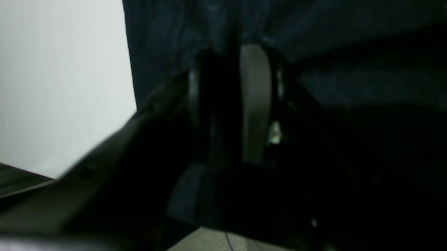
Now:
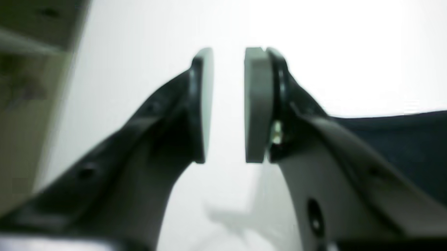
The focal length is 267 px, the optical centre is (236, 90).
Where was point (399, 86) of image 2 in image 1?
out of view
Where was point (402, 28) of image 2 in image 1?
out of view
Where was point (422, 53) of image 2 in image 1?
out of view
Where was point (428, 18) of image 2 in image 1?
out of view
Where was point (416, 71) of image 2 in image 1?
out of view
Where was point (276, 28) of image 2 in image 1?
out of view
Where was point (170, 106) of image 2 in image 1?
on the gripper
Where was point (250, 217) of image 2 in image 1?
out of view
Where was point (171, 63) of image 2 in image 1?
out of view
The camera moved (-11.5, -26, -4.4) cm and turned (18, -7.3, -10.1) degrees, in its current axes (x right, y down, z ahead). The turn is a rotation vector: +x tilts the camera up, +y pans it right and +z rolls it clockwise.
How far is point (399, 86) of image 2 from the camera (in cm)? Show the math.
In image 1: out of view, so can't triangulate
Depth by eye ≈ 18.2 cm
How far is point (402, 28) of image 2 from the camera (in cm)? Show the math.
In image 1: out of view, so can't triangulate
Depth by eye ≈ 18.8 cm
